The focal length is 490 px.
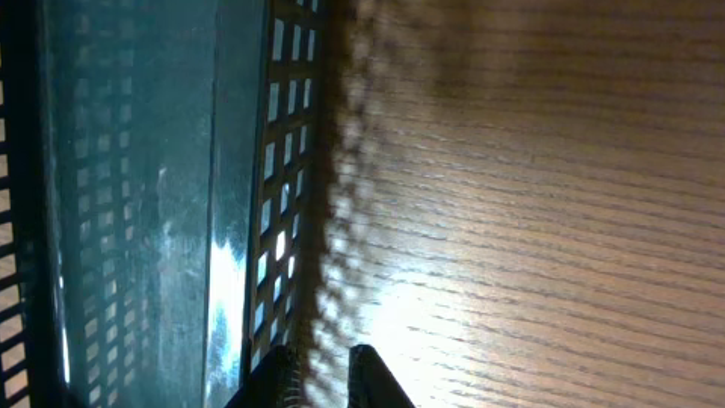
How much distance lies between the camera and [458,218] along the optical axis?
0.505 feet

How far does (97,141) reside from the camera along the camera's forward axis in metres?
0.172

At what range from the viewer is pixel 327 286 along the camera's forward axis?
16.9 centimetres

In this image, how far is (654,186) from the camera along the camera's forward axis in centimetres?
14.1

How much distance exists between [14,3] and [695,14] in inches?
8.05

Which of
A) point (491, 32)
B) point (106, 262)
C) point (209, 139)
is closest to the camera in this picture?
point (491, 32)

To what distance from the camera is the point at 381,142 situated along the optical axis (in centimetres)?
15.3

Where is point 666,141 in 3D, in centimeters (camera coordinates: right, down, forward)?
(8.1, -1.7, 13.8)

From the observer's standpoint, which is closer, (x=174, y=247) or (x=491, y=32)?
(x=491, y=32)

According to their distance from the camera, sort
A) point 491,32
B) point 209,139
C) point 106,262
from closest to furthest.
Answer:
point 491,32
point 209,139
point 106,262

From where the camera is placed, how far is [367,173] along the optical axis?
15.6cm

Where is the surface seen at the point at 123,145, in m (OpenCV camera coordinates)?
(-0.087, -0.021, 0.170)

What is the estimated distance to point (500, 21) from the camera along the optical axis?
0.138 meters

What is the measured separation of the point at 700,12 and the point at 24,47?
0.677 feet

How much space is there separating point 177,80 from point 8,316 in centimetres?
10.9

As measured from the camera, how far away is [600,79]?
0.449ft

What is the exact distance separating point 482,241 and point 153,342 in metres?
0.129

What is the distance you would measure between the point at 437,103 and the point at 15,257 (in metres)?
0.161

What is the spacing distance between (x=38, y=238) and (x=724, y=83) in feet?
0.747

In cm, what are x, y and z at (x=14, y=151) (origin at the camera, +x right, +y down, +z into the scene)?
(-12.5, -1.9, 16.4)

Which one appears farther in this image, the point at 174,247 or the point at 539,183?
the point at 174,247

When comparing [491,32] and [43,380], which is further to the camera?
[43,380]

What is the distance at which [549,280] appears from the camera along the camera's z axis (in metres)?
0.153
